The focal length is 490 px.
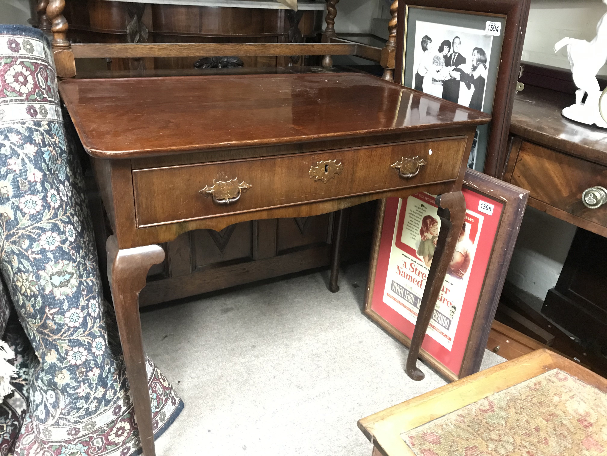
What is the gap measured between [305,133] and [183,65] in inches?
41.7

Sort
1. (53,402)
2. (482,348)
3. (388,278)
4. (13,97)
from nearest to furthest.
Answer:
(13,97) → (53,402) → (482,348) → (388,278)

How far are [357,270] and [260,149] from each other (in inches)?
46.1

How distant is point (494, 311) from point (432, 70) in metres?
0.62

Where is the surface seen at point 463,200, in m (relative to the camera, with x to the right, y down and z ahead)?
(0.37, -0.06, 1.12)

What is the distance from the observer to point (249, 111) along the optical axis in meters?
0.94

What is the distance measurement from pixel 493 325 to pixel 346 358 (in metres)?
0.48

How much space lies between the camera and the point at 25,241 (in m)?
0.89

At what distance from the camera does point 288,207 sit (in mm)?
902

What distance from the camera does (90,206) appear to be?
4.31 feet

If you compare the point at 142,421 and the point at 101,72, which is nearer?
the point at 142,421

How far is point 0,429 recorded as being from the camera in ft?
3.46

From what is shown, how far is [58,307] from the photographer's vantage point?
0.93m

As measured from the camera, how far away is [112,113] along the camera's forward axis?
86 cm

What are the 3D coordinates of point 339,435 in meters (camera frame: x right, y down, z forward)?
(0.09, 0.50, 1.18)

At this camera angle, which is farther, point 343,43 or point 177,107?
point 343,43

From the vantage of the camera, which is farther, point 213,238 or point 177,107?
point 213,238

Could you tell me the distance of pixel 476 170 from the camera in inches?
46.8

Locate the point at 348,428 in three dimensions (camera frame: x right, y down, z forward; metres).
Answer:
(0.11, 0.49, 1.20)

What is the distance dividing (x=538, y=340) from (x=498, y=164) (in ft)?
2.25

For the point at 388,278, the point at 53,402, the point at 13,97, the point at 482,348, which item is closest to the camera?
the point at 13,97

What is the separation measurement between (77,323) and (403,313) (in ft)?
3.06

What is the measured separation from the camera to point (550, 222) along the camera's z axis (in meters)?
1.69
